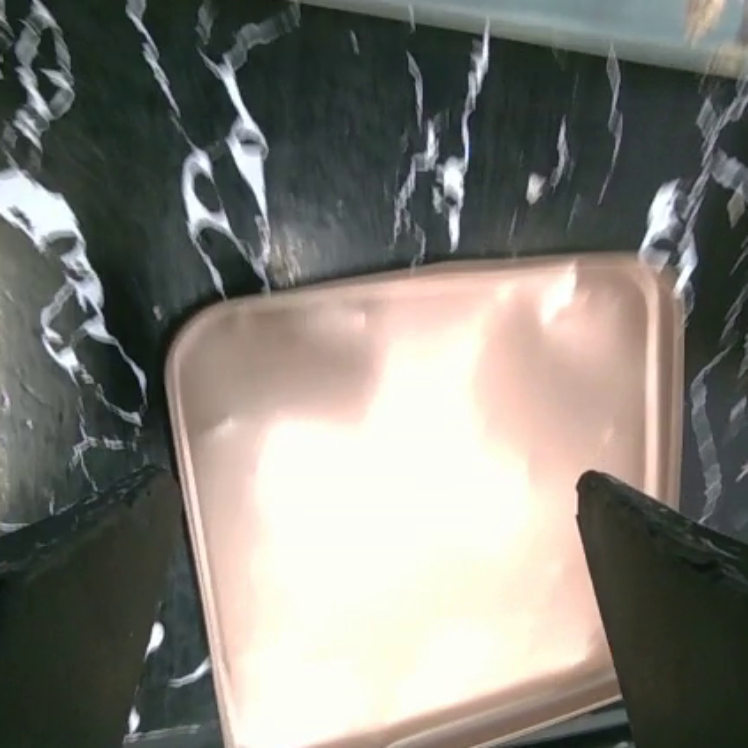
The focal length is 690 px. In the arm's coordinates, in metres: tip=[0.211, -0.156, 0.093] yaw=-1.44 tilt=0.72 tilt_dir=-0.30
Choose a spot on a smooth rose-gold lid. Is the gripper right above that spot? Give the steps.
Smooth rose-gold lid: at (389, 435)
Spot straight below the gripper: (294, 402)
Offset right in the picture: about 0.034 m
Offset up in the picture: about -0.013 m
Picture right, in the arm's axes = (cos(yaw), sin(yaw)) = (cos(-1.44), sin(-1.44)) = (0.130, -0.991)
Picture up, in the arm's axes = (-sin(yaw), cos(yaw)) = (0.991, 0.130)
Move = offset right * picture right + offset up * picture up = 0.034 * (0.130, -0.991) + (-0.013) * (0.991, 0.130) = (-0.008, -0.035) m
Target = tip + move = (0.211, -0.156) + (-0.008, -0.035) = (0.203, -0.191) m
Length of the move = sqrt((-0.008)^2 + (-0.035)^2) = 0.036 m
Lined up (within 0.02 m)? 0.036 >= 0.02, so no
